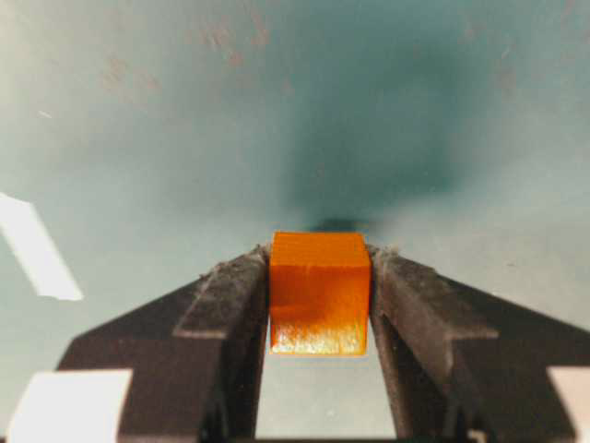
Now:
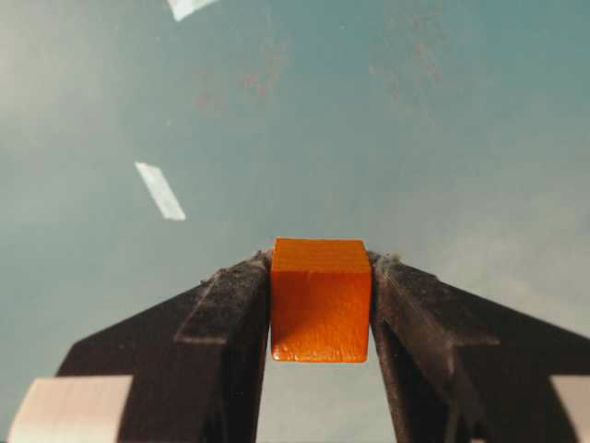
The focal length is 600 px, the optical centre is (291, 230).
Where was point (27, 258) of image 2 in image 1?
out of view
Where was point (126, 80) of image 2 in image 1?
out of view
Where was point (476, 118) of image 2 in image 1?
out of view
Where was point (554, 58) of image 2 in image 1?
out of view
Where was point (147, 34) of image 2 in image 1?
out of view
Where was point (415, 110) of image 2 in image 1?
out of view
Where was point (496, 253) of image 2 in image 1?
out of view
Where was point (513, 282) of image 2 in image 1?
out of view
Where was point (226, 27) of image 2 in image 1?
out of view
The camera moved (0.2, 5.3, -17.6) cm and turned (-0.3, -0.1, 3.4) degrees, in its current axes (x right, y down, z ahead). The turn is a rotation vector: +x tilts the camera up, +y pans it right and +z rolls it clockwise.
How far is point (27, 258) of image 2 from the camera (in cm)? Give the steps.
In image 1: out of view, so can't triangulate
Estimated depth ≈ 32.8 cm
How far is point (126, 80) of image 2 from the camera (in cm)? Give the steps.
In image 1: out of view, so can't triangulate
Estimated depth ≈ 29.7 cm
